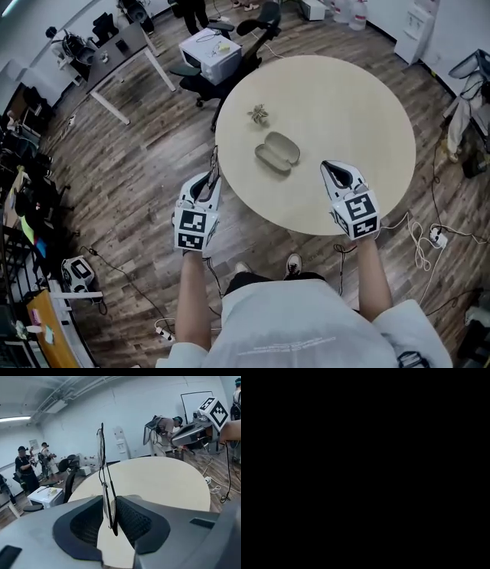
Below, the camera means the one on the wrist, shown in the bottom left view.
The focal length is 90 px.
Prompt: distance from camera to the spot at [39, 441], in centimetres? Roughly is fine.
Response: About 304 centimetres.

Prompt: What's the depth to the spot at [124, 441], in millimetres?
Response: Roughly 2566 millimetres from the viewpoint.

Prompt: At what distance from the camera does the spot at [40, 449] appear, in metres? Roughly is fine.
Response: That's 3.14 metres.

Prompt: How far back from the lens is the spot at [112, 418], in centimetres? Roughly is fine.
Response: About 244 centimetres from the camera.

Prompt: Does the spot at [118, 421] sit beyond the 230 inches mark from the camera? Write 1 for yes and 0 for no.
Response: 0

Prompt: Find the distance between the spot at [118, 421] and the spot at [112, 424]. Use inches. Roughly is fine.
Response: About 10 inches, straight-line.

